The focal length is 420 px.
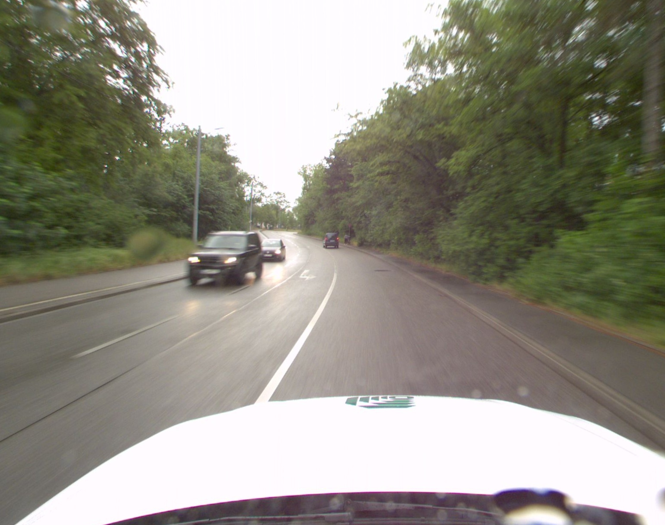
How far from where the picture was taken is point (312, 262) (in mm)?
27376

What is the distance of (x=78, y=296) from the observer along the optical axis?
37.7ft

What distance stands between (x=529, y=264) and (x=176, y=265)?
56.8 feet

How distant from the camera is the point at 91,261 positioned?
16877 mm

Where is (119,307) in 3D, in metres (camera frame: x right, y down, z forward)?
(-4.84, 0.99, 10.37)

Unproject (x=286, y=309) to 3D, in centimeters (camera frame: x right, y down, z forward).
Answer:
(-96, 101, 957)

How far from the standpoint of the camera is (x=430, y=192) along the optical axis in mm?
20076

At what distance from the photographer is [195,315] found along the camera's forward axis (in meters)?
9.06

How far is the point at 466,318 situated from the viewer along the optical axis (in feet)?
26.0

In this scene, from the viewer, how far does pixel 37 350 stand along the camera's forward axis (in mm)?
6539

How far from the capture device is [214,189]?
38.6 metres

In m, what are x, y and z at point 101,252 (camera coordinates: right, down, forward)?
(-9.04, -0.47, 17.73)

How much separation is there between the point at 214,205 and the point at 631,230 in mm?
35856

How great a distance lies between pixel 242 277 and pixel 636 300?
12151 mm

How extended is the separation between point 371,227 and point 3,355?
125 ft

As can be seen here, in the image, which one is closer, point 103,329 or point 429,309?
point 103,329

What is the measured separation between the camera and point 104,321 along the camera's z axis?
8556 millimetres

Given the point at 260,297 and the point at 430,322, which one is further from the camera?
the point at 260,297

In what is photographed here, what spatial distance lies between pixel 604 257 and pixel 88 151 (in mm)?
26634

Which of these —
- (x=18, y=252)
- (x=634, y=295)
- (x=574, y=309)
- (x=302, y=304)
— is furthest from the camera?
(x=18, y=252)

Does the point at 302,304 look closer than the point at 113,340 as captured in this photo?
No

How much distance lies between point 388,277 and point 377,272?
315 cm

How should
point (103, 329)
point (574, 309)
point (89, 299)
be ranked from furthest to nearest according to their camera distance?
point (89, 299) → point (103, 329) → point (574, 309)
